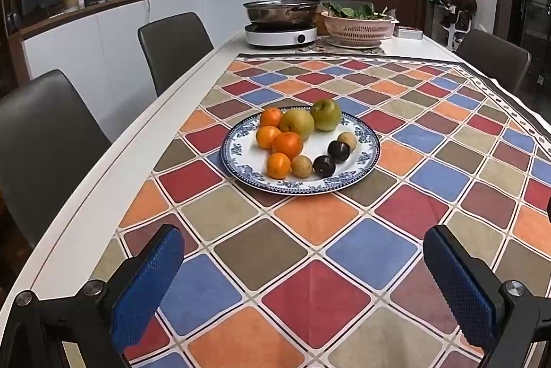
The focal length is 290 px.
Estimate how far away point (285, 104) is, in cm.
54.1
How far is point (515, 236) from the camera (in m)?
0.25
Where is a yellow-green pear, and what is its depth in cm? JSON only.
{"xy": [296, 122], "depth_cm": 39.8}
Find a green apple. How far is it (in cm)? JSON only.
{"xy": [324, 114], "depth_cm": 42.1}
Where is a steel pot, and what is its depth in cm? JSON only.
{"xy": [282, 10], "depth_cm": 83.0}
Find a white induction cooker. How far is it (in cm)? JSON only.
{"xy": [281, 35], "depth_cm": 85.6}
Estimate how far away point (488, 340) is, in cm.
5.1
